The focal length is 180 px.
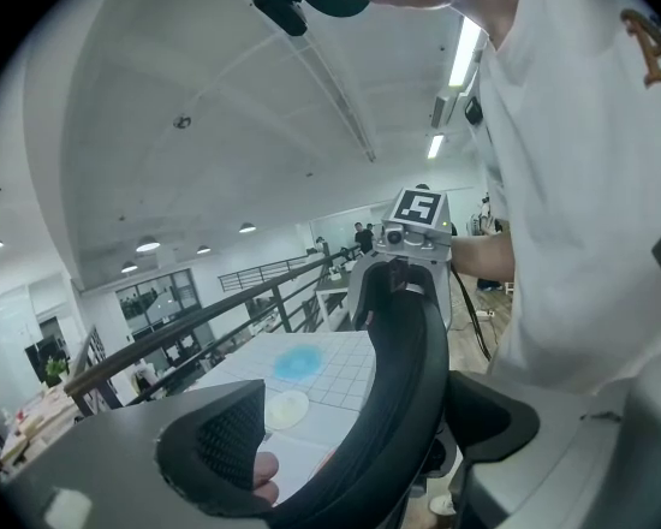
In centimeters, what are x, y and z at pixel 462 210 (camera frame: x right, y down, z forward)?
(379.7, -166.5, 447.3)

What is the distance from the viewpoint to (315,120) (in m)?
3.10

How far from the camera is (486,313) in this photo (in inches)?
72.74

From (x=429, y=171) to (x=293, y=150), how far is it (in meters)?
3.80

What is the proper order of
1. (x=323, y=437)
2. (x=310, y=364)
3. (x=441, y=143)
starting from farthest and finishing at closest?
(x=441, y=143)
(x=310, y=364)
(x=323, y=437)

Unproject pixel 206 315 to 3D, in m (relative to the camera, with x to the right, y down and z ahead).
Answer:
(-0.900, 0.346, 1.158)

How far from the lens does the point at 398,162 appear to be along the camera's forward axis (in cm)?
490.4

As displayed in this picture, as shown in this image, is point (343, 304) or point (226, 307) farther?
point (343, 304)

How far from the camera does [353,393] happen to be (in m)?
0.51

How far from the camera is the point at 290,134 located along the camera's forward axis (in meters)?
3.34

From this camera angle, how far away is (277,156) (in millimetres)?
4041

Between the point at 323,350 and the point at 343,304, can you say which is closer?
the point at 323,350

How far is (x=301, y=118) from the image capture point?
2.97 metres

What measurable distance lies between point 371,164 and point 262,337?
5645 millimetres

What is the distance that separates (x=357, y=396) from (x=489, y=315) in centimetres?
235.8

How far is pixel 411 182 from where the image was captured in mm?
4899

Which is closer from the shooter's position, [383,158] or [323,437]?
[323,437]

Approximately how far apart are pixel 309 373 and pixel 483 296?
305.9 cm

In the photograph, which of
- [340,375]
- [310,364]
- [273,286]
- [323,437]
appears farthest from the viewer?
[273,286]

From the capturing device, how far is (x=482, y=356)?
1.24 m

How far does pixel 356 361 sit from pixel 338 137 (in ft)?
14.99

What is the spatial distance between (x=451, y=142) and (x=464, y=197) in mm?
1643

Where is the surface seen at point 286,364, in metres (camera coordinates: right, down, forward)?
(-0.210, 0.455, 0.755)
